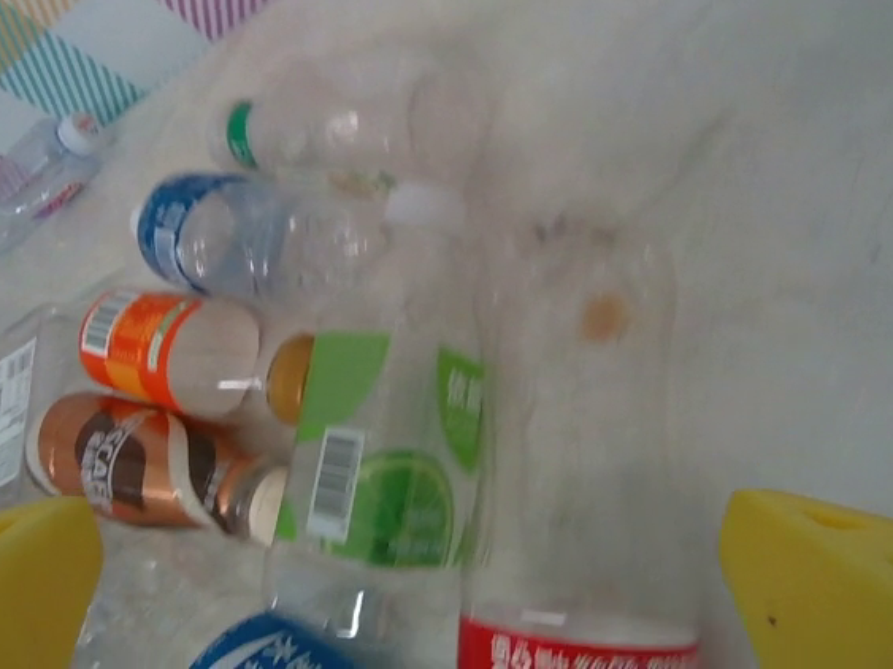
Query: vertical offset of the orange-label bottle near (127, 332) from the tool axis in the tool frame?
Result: down: 7.7 cm
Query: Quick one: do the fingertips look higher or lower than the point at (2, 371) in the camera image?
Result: lower
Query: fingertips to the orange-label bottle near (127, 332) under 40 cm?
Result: yes
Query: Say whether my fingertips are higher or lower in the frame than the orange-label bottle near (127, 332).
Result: lower
